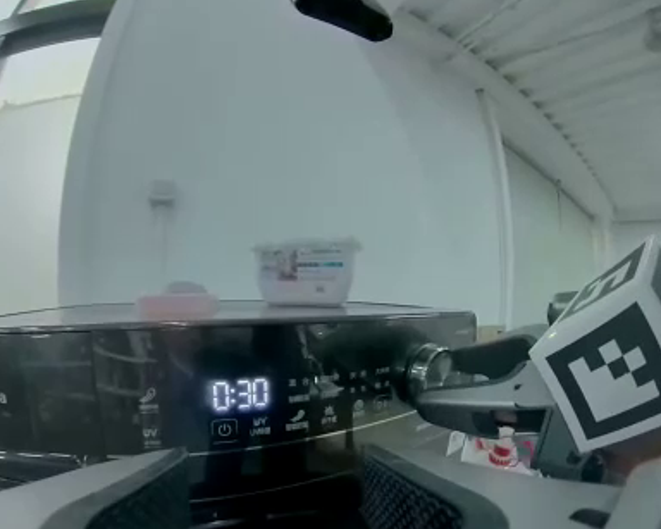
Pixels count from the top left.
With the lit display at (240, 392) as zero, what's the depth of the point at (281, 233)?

How much farther the point at (281, 233) is than the lit display at (240, 392) from the camera: 85.7 centimetres.

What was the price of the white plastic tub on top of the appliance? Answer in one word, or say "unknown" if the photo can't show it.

Unknown

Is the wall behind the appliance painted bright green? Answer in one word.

No

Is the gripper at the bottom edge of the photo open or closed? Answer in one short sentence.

The gripper is open.

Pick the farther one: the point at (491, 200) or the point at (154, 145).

Of the pair the point at (491, 200) and the point at (154, 145), the one farther out is the point at (491, 200).

